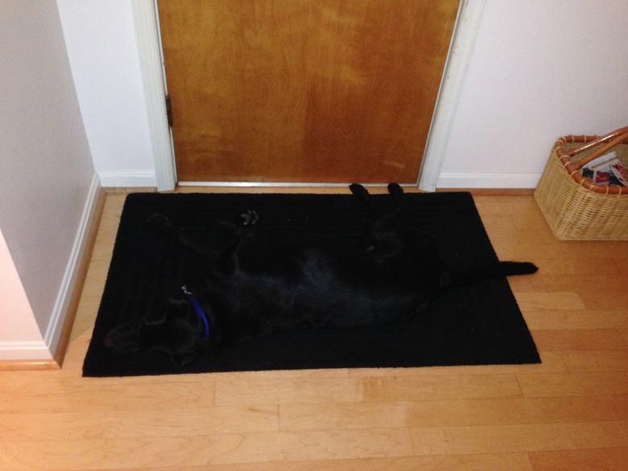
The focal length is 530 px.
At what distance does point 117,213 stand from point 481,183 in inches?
68.4

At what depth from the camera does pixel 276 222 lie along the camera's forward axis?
2355 millimetres

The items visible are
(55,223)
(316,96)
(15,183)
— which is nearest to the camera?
(15,183)

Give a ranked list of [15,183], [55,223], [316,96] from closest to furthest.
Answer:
[15,183], [55,223], [316,96]

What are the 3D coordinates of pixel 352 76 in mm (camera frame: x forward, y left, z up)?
(2184, -159, 661)

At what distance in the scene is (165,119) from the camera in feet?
7.27

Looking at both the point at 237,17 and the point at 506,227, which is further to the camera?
the point at 506,227

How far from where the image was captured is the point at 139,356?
1.85 m

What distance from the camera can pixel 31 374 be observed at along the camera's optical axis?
178cm

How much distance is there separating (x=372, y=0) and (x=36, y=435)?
1880mm

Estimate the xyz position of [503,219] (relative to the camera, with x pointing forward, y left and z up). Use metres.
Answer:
(2.54, -0.91, 0.08)

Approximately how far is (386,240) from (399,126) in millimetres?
654

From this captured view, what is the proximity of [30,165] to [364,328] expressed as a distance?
127 cm

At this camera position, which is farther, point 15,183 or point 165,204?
point 165,204

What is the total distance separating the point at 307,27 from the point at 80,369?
4.92ft

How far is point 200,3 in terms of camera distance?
193 centimetres

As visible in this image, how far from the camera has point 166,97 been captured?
7.13ft

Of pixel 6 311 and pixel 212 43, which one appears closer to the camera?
pixel 6 311

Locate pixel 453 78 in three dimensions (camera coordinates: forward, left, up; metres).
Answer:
(2.19, -0.58, 0.65)

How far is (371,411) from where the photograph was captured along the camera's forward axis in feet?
5.85

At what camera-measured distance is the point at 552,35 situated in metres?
2.11

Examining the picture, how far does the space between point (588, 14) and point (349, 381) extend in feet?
5.54

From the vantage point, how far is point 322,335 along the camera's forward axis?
77.2 inches
